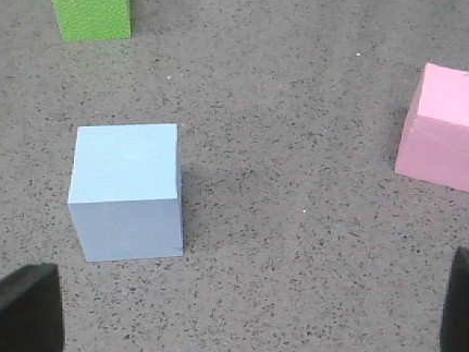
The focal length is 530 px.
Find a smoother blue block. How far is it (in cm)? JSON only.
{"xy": [124, 198], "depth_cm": 29.5}
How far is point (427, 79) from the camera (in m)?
0.376
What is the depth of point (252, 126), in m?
0.425
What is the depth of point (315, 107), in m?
0.443
